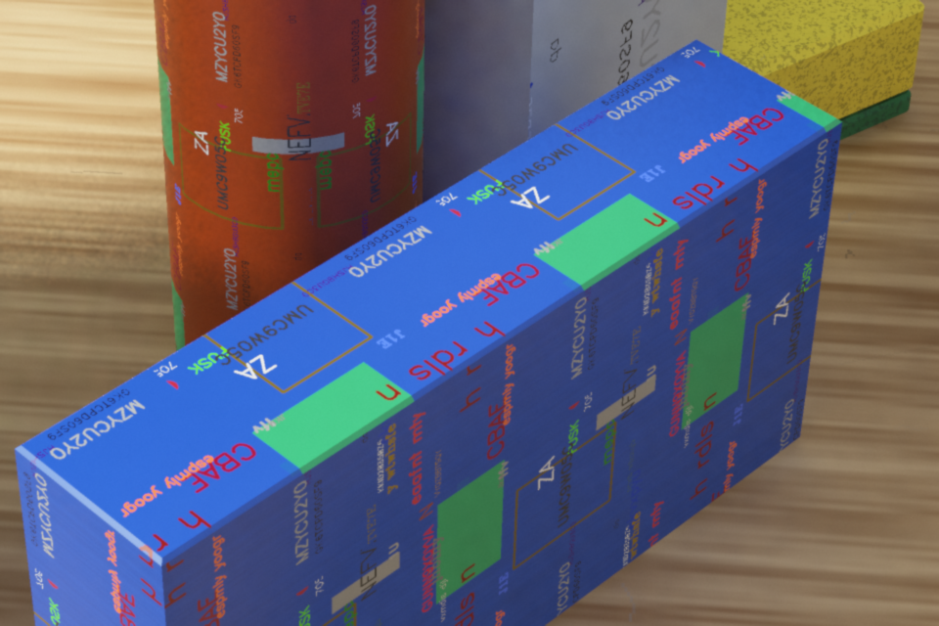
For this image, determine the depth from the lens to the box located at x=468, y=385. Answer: 0.489 m
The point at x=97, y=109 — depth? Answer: 0.679 m
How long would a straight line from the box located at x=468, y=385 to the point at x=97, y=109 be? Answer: 0.220 m
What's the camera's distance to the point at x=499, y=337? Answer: 0.490 m
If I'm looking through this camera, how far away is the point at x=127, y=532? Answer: 0.453 m
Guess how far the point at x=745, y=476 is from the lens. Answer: 0.586 m
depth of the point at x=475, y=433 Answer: 0.498 m
